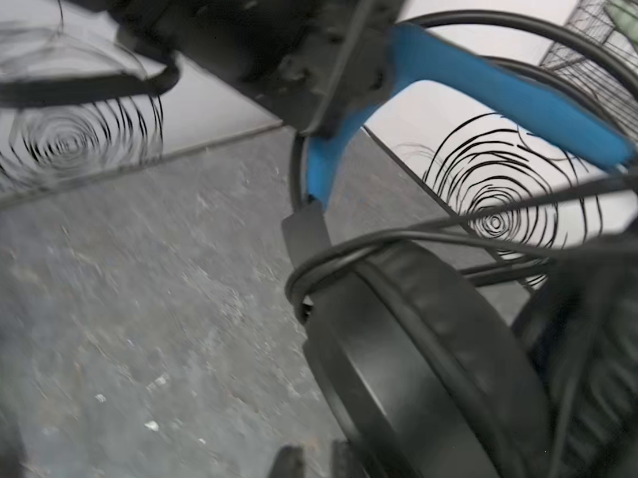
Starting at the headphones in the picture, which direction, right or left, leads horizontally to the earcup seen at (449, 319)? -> Left.
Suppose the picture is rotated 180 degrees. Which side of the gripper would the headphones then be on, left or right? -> Left.
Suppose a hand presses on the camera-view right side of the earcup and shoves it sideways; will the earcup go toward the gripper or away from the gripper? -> Toward the gripper.
